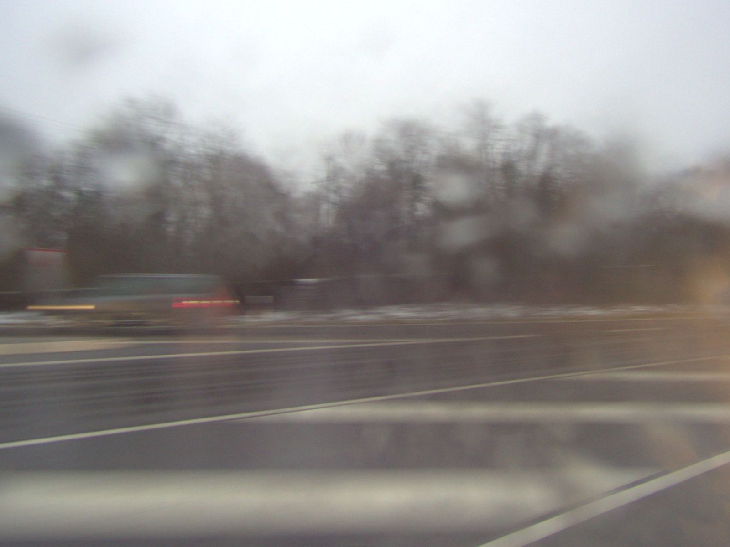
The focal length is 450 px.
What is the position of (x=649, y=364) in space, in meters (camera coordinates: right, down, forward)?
(4.91, 1.52, 7.79)

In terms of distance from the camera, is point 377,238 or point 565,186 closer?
point 377,238

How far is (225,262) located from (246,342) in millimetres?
11404

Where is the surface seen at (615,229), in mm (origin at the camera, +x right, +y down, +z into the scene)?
(14919, -2524, 26897)

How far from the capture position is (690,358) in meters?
8.88

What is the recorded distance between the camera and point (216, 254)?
2071 centimetres

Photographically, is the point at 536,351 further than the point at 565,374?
Yes

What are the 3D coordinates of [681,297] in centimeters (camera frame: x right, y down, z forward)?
(1908, 142, 2721)

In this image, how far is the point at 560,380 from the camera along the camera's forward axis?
7.04m

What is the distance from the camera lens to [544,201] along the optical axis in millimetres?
24324

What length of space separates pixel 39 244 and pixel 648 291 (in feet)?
101

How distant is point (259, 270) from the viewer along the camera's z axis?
21.2 m

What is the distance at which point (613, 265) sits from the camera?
26.2m

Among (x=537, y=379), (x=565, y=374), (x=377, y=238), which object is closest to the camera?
(x=537, y=379)

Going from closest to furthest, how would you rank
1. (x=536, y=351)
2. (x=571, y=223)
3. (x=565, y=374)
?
(x=565, y=374), (x=536, y=351), (x=571, y=223)

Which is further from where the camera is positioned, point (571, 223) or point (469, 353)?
point (571, 223)

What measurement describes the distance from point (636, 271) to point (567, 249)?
15.0 ft

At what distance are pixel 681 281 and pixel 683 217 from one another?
3887 mm

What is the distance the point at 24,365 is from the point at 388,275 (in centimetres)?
1694

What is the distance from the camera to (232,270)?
20793mm

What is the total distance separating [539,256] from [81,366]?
2266 centimetres

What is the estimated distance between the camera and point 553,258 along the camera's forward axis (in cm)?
2514

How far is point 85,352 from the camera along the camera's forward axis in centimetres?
857
